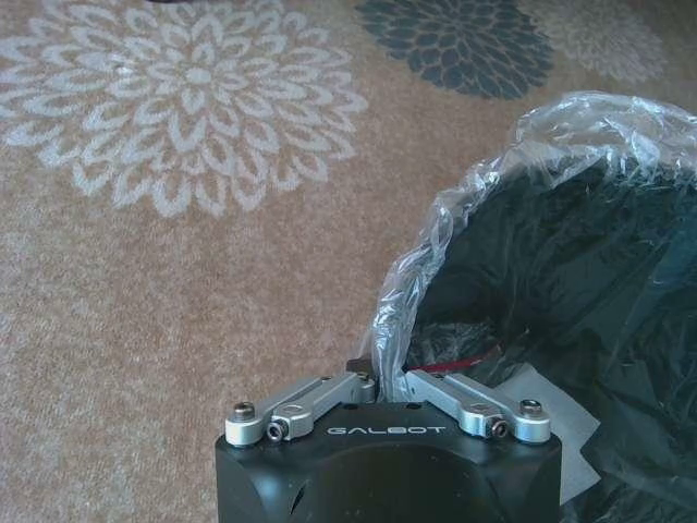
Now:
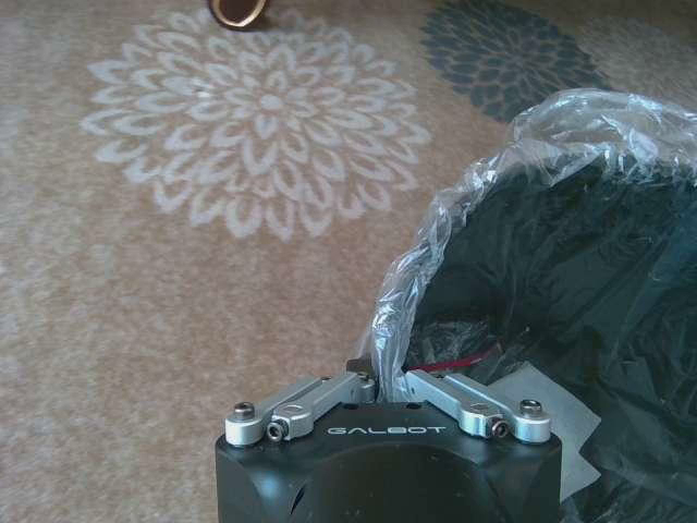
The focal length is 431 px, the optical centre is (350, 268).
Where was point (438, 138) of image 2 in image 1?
[376, 105]
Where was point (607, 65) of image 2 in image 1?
[545, 25]
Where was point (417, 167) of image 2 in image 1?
[355, 135]
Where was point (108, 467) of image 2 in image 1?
[32, 461]
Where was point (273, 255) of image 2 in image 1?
[205, 232]
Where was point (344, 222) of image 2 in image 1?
[279, 195]
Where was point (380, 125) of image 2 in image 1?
[315, 95]
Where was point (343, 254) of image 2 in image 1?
[279, 227]
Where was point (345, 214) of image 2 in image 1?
[280, 186]
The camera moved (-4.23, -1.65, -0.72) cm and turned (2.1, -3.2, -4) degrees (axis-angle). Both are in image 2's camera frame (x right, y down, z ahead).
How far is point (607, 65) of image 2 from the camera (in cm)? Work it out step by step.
In image 1: (545, 25)
Lens distortion: small
With the camera's turn undone = (545, 25) rotated by (-2.1, 3.2, 4) degrees = (587, 54)
Disparity in x = 587 - 607 = -20 px
Pixels from centre = 587 - 350 = 237 px
Depth = (focal length * move right - pixels from centre * move ahead) / disparity = (431 * (-4.23) - 237 * (-0.72)) / (-20) = (-1823.13 - (-170.64)) / (-20) = -1652.49 / (-20) = 82.6 cm
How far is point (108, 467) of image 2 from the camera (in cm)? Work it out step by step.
In image 1: (32, 461)
Lens distortion: small
With the camera's turn undone = (32, 461) rotated by (-2.1, 3.2, 4) degrees = (50, 451)
Disparity in x = 50 - 108 = -58 px
Pixels from centre = 50 - 350 = -300 px
Depth = (focal length * move right - pixels from centre * move ahead) / disparity = (431 * (-4.23) - (-300) * (-0.72)) / (-58) = (-1823.13 - 216) / (-58) = -2039.13 / (-58) = 35.2 cm
